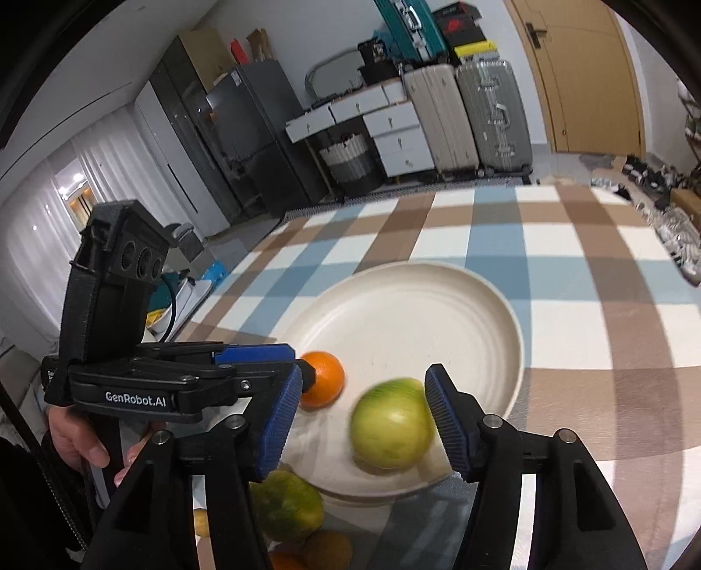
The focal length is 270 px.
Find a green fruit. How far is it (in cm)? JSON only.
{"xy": [390, 423], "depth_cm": 12.2}
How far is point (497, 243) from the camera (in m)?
0.268
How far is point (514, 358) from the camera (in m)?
0.151
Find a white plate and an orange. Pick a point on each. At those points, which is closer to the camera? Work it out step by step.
White plate: pixel (416, 316), depth ≈ 23.2 cm
Orange: pixel (324, 384), depth ≈ 18.3 cm
Depths: 18.3 < 23.2
Closer: orange
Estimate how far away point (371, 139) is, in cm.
174.1
